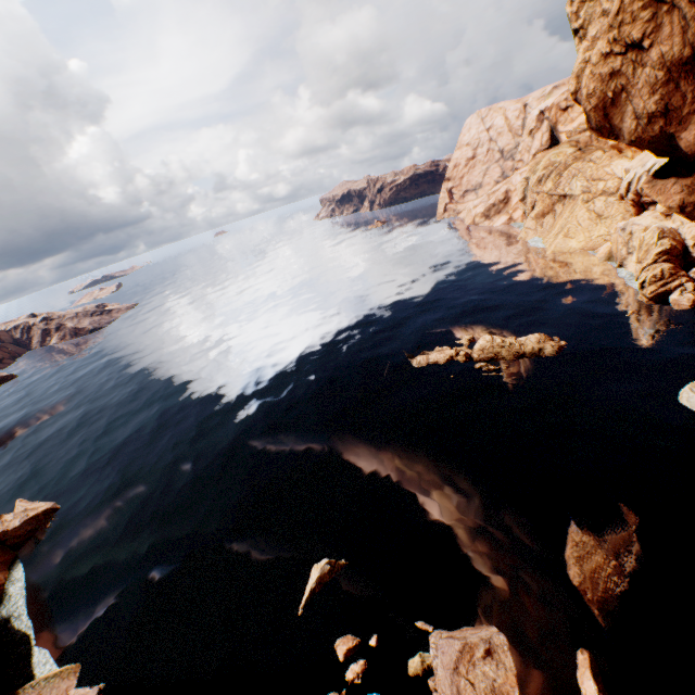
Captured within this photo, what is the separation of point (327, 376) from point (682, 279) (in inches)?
1727

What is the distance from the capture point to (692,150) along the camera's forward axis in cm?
1533

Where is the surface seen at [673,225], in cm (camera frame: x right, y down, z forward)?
(4149, -1553, 4419)

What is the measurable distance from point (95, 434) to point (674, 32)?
7171 cm

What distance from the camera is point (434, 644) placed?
18.7 meters

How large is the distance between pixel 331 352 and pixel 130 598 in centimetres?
3711

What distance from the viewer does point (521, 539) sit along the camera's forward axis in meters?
23.7

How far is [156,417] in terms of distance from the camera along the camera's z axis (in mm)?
53688

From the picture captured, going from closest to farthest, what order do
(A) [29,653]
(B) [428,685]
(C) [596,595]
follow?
(B) [428,685] < (C) [596,595] < (A) [29,653]

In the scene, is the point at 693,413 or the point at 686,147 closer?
the point at 686,147

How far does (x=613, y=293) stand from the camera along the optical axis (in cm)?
4706

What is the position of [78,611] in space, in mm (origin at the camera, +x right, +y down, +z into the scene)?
(-22103, 21746, 28578)

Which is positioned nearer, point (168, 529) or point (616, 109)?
point (616, 109)

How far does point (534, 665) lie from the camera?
1823 centimetres

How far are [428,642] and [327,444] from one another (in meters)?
19.6

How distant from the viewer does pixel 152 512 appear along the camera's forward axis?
36.2 m

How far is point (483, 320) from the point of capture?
50.7 meters

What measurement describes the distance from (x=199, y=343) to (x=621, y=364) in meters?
74.7

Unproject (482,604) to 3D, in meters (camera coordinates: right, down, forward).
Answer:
(8.24, 15.65, 21.17)

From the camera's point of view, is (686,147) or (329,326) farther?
(329,326)

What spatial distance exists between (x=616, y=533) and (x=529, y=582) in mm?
6649

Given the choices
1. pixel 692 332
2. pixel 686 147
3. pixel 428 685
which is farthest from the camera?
pixel 692 332

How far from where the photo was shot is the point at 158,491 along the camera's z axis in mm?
38719
